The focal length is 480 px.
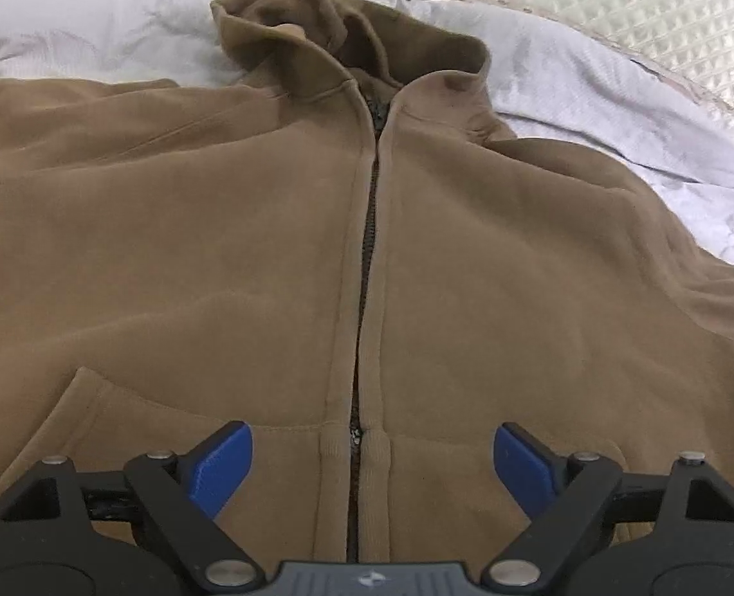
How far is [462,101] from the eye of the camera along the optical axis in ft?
1.586

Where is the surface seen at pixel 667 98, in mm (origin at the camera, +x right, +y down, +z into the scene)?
(545, -372, 707)

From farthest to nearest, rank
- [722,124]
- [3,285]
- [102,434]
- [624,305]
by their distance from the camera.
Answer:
[722,124]
[624,305]
[3,285]
[102,434]

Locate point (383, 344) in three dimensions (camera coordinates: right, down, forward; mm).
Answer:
(9, 25, 257)

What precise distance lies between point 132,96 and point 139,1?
1.214 feet

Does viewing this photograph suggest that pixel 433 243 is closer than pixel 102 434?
No

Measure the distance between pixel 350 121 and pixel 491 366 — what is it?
268mm

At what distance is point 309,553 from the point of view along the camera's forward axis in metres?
0.167

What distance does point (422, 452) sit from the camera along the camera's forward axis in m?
0.214

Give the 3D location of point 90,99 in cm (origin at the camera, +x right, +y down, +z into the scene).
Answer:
(-23.8, -17.3, 34.4)

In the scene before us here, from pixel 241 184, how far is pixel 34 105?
9.01 inches

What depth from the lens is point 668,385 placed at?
0.271 metres

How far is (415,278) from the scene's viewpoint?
0.978 feet

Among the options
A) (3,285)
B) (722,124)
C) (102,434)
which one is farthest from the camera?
(722,124)

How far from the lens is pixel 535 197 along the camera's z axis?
380mm

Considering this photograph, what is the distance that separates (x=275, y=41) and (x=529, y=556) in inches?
20.59

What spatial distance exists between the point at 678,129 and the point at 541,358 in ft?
2.442

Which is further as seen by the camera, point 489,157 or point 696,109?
point 696,109

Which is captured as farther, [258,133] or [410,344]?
[258,133]

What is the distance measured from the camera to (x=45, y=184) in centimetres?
27.5

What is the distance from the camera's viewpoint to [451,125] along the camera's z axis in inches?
17.94

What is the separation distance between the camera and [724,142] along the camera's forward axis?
2.459 ft

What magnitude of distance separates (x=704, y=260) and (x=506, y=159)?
27.1cm
